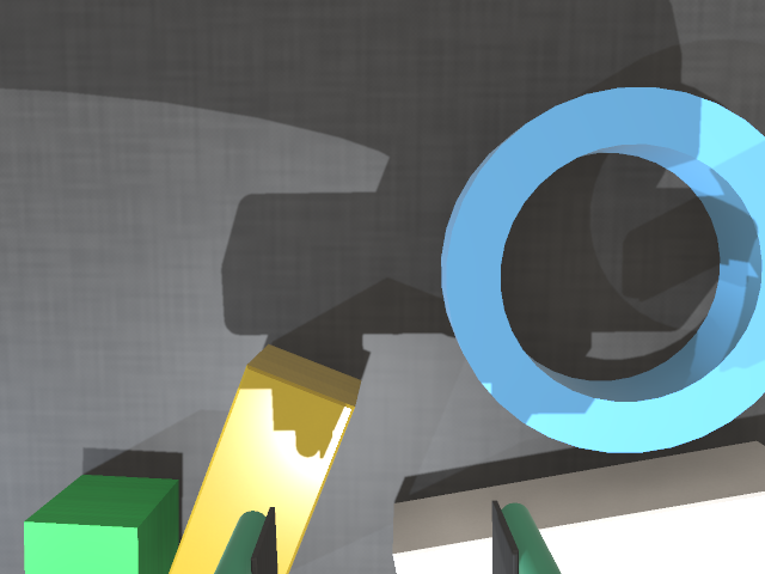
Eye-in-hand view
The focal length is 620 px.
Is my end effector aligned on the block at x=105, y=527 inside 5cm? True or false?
False
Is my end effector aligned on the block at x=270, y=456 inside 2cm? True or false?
False
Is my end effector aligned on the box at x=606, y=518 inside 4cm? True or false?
False
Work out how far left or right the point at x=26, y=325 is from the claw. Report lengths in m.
Close to 0.122m left.
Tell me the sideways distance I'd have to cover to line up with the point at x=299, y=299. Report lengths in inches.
1.1in left, approximately.
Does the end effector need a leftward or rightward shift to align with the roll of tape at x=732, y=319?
My answer: right.
